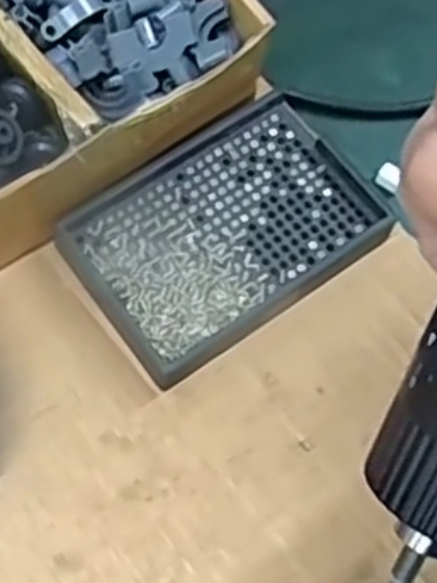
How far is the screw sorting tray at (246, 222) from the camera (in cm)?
42.3
